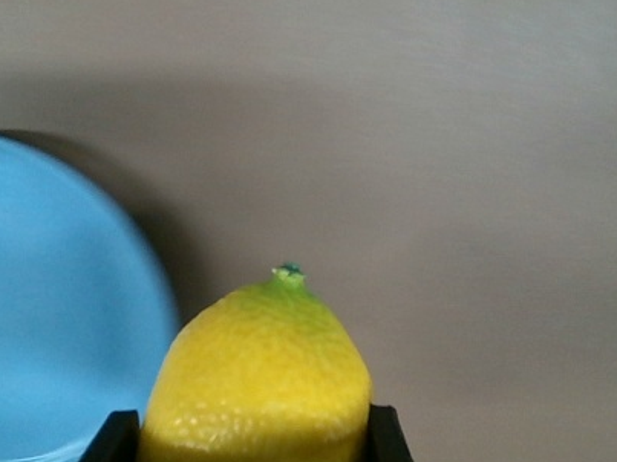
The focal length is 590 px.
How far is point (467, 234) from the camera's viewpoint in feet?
0.92

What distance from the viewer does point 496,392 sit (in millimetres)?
301

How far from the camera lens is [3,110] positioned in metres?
0.26

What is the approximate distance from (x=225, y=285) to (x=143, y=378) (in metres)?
0.06

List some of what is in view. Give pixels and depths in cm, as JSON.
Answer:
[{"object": "yellow lemon", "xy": [250, 433], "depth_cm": 13.2}]

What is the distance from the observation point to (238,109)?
0.26m

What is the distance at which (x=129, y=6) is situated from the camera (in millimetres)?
251

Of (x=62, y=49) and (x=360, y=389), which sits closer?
(x=360, y=389)

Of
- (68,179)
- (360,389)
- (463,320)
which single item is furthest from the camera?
(463,320)

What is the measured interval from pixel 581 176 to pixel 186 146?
182 millimetres

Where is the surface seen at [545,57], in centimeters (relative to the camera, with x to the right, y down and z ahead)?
(10.5, -7.7, 26.1)

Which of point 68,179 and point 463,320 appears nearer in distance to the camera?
point 68,179

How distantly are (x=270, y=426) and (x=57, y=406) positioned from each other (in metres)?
0.20

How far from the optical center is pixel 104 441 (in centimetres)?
13.7

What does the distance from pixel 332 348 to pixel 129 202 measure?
0.16 m

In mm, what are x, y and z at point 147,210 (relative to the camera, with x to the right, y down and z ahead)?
(-75, -10, 274)

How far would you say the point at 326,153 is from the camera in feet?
0.88

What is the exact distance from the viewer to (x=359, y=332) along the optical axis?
291 millimetres
